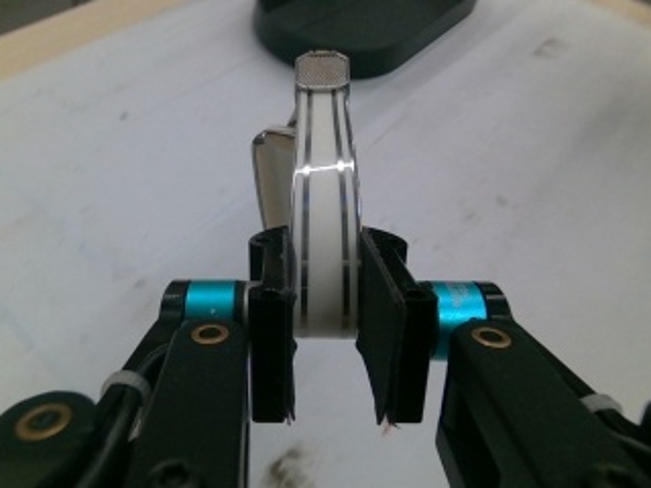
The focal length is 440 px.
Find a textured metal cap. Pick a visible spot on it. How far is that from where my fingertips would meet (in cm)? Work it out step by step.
Where the fingertips would meet: at (318, 273), depth ≈ 11.4 cm
Textured metal cap: at (324, 66), depth ≈ 11.8 cm
Ahead = object depth - fingertip depth = 11.8 - 11.4 = 0.4 cm
Right of the fingertips ≈ 0.2 cm
Down from the fingertips ≈ -5.5 cm
Distance = √(ahead² + right² + down²) = √(0.4² + 0.2² + (-5.5)²) = 5.5 cm
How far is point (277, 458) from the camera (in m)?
0.208
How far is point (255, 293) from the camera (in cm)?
7.9
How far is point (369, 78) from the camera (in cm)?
37.8
